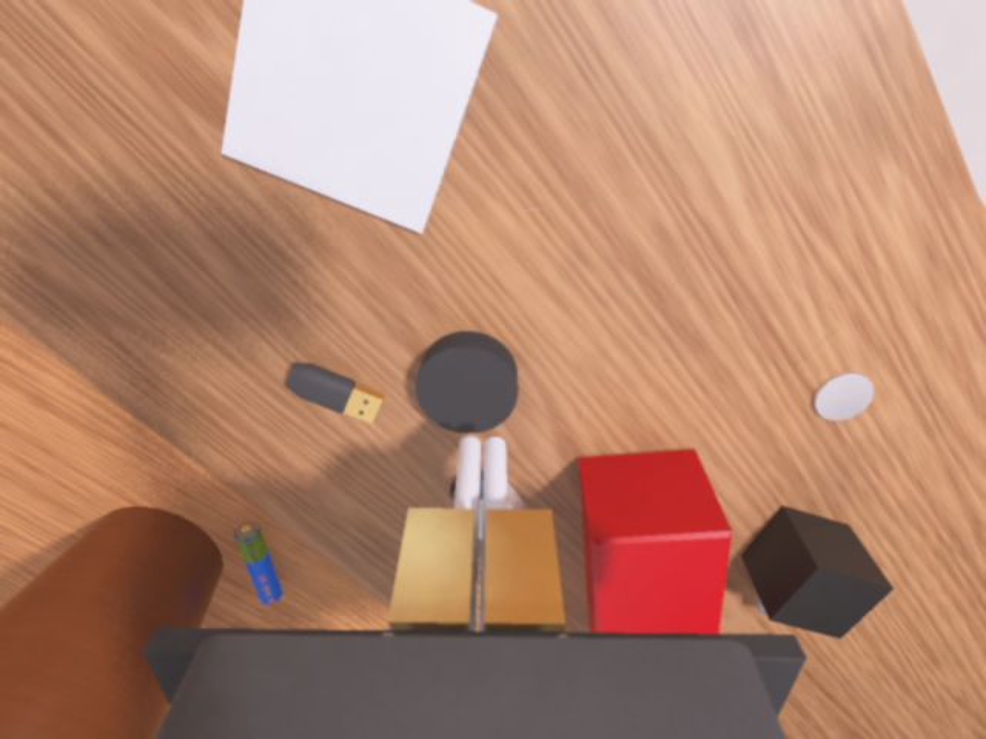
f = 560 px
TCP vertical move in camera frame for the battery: down
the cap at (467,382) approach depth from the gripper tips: 0.02 metres
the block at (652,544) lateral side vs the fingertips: right
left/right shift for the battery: left by 0.10 metres
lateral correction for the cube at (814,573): right by 0.12 metres
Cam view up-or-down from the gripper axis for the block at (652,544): down
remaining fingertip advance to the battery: 0.03 metres
